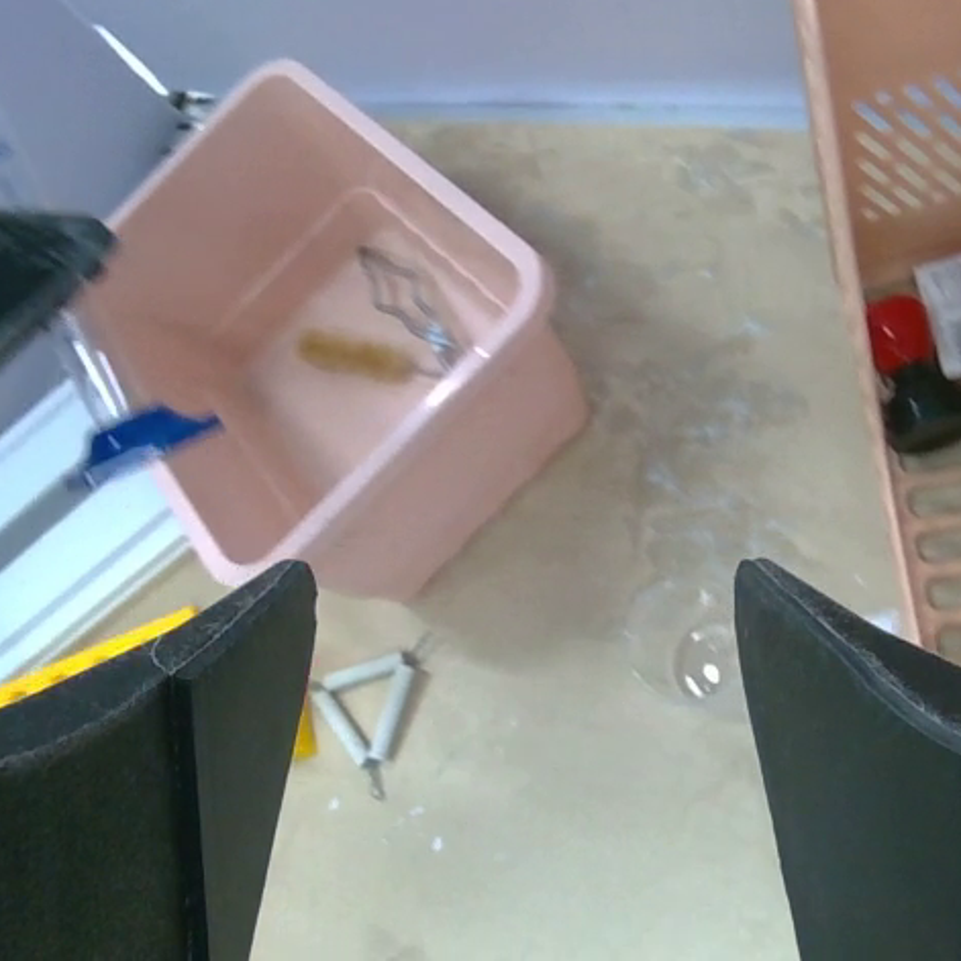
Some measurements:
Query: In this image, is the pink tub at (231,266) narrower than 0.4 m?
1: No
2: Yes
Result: 2
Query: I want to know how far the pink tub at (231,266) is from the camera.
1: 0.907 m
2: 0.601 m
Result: 2
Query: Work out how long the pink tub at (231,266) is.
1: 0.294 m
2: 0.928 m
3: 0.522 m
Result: 1
